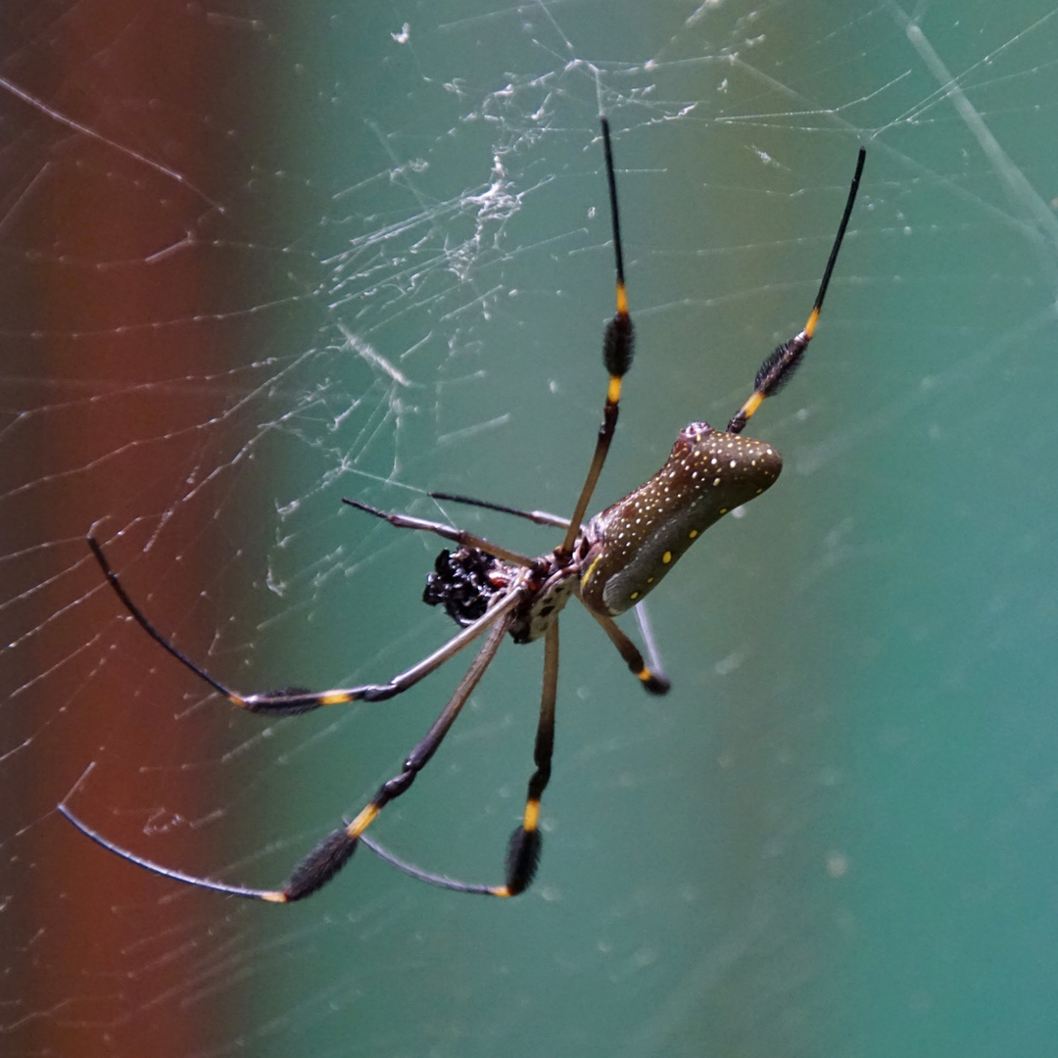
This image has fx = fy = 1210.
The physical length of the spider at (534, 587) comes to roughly 10.0 cm.
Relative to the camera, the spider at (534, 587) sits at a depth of 12.5 cm.
